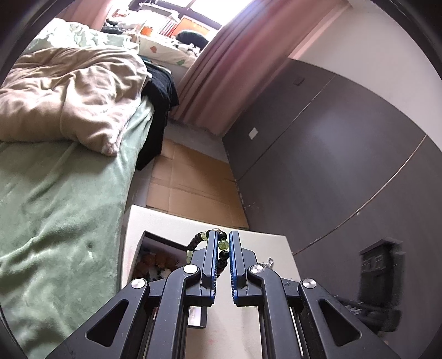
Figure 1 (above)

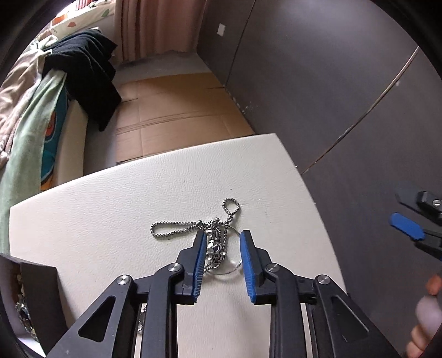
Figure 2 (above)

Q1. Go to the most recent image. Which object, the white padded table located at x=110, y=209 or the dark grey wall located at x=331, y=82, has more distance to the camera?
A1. I think the dark grey wall.

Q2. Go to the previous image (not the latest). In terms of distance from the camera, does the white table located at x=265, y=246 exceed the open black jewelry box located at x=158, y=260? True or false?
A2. true

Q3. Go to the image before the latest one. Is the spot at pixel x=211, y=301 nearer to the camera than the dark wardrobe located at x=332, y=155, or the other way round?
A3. Closer: the spot at pixel x=211, y=301

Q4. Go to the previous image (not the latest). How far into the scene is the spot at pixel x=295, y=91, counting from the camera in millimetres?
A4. Approximately 1069 millimetres.

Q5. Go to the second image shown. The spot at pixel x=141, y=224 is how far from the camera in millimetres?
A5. 150 millimetres, roughly.

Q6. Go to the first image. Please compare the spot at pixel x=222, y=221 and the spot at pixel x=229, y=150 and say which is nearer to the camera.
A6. The spot at pixel x=222, y=221 is closest.

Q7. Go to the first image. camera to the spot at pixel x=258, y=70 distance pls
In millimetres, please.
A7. Looks like 1225 millimetres.

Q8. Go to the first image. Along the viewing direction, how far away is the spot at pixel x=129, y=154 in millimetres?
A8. It's roughly 368 millimetres from the lens.

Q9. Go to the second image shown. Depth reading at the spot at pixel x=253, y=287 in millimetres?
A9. Maybe 70 millimetres.

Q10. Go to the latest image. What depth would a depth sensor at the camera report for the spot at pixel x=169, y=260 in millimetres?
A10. That's 143 millimetres.

